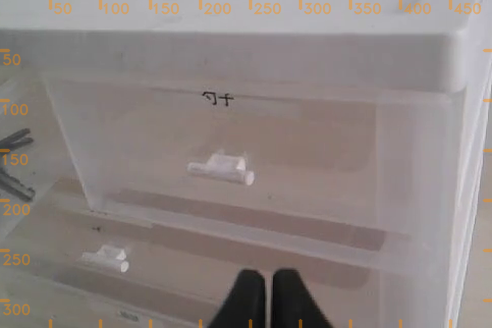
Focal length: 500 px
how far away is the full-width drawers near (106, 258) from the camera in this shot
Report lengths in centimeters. 44.6 centimeters
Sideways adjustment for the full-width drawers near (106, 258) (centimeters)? 14.5 centimeters left
